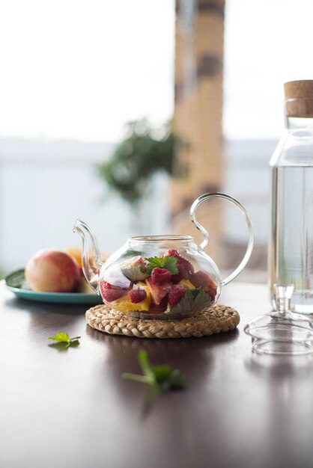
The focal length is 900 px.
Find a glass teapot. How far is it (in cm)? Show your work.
Position in the image: (159, 271)
Edges: (87, 278), (247, 260)
Size in pixels = √((247 − 87)² + (278 − 260)²) = 161 px
Actual size ≈ 18.7 cm
Distance from the camera = focal length × actual size / size in pixels = 900 × 18.7 / 161 = 104.5 cm
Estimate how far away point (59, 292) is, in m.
1.263
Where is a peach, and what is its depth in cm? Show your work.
Position in the image: (52, 271)
Edges: (25, 269), (80, 274)
Size in pixels = √((80 − 25)² + (274 − 269)²) = 55 px
Actual size ≈ 7.9 cm
Distance from the camera = focal length × actual size / size in pixels = 900 × 7.9 / 55 = 129.3 cm
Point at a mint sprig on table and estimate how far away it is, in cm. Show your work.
Position in the image: (156, 375)
Edges: (123, 372), (185, 385)
Size in pixels = √((185 − 123)² + (385 − 372)²) = 63 px
Actual size ≈ 6.0 cm
Distance from the camera = focal length × actual size / size in pixels = 900 × 6.0 / 63 = 85.7 cm
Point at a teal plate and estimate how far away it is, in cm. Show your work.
Position in the image: (58, 297)
Edges: (4, 282), (102, 303)
Size in pixels = √((102 − 4)² + (303 − 282)²) = 100 px
Actual size ≈ 13.9 cm
Distance from the camera = focal length × actual size / size in pixels = 900 × 13.9 / 100 = 125.1 cm
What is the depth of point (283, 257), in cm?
117.2
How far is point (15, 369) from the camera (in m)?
0.912
